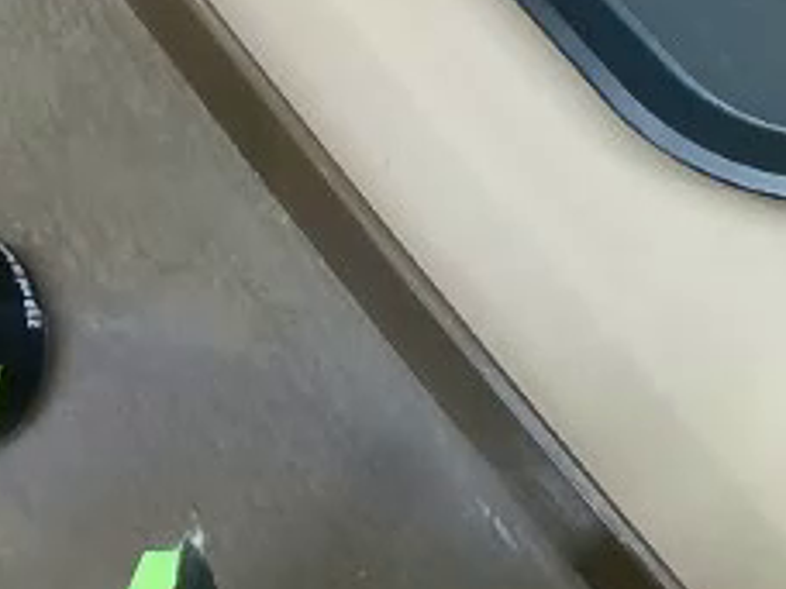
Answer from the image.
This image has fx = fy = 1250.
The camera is 24.4 centimeters above the table.
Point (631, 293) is 0.0 centimeters above the table.
